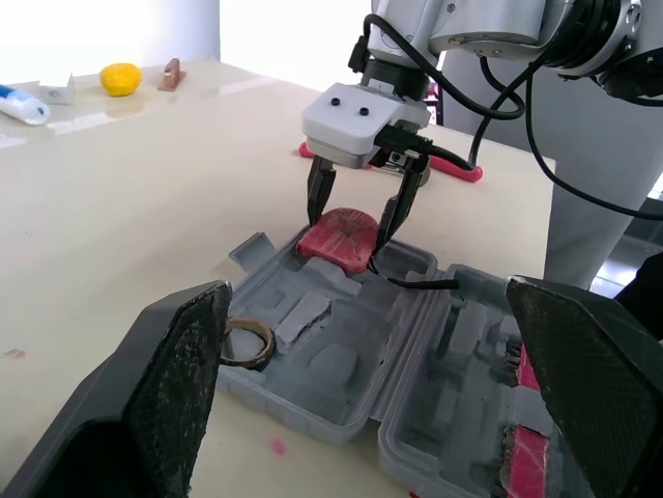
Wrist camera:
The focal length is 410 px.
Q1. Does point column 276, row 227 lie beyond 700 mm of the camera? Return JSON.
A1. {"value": false}

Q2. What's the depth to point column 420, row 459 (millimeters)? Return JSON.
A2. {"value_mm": 200}

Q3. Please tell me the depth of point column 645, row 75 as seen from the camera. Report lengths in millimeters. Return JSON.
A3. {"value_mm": 268}

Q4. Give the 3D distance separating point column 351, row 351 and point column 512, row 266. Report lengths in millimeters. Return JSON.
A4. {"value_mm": 209}

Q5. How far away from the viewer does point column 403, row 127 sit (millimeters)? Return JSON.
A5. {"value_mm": 288}

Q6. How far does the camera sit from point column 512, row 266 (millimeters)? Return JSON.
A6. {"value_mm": 389}

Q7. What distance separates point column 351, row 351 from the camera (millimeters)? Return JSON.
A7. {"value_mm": 261}

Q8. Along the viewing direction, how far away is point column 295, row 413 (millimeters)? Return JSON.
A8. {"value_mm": 212}

